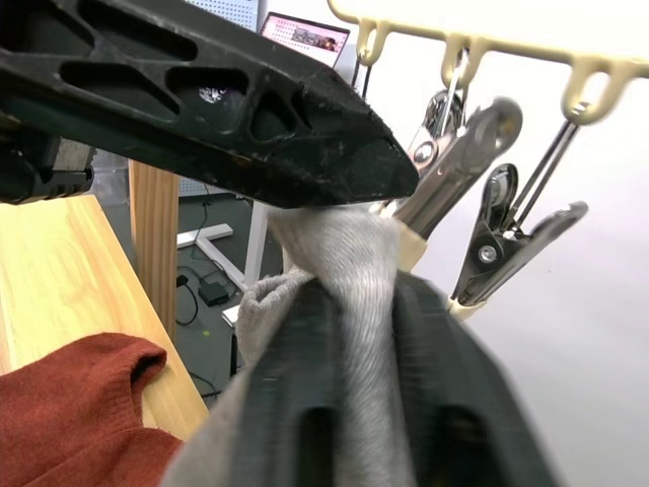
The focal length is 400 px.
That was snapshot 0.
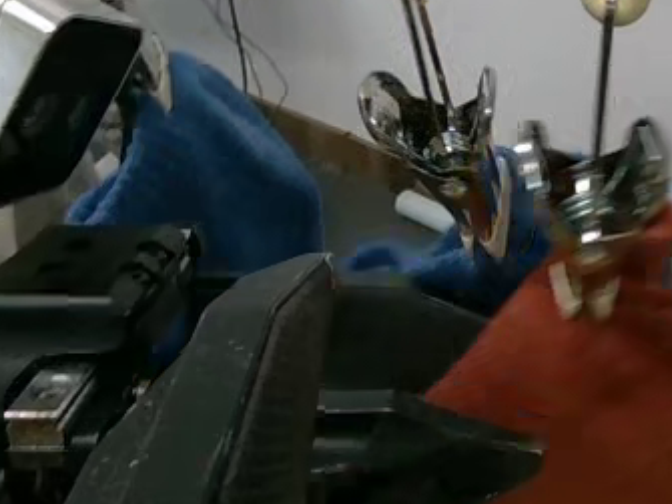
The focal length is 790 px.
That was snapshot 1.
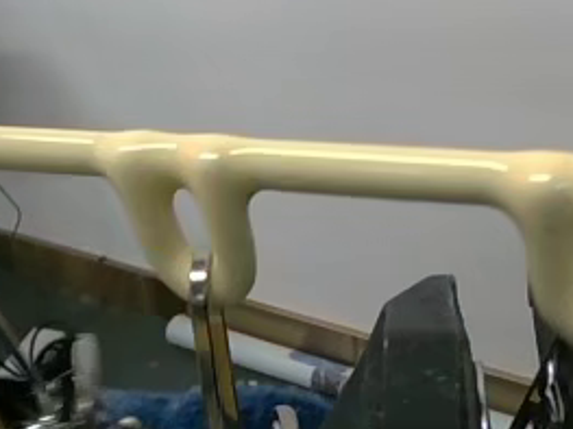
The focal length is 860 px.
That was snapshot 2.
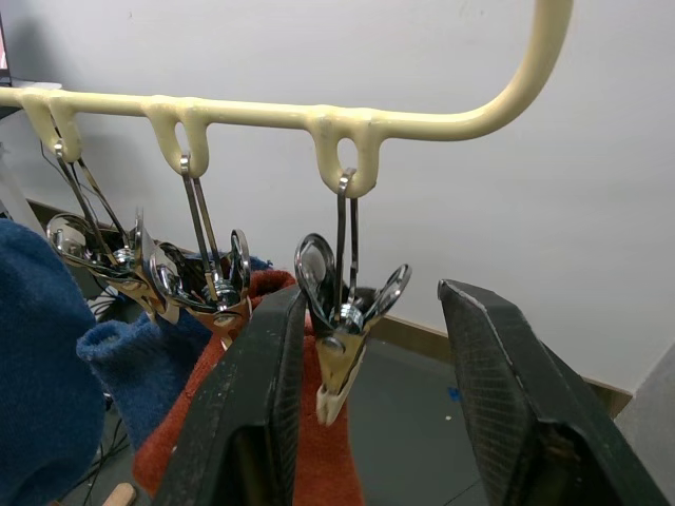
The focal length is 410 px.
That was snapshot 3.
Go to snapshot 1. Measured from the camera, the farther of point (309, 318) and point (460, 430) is point (460, 430).
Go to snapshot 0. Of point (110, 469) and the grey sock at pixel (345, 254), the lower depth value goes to the grey sock at pixel (345, 254).
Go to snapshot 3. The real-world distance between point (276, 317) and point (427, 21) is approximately 73.2 centimetres.
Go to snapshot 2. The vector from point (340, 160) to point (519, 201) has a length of 1.5 centimetres.
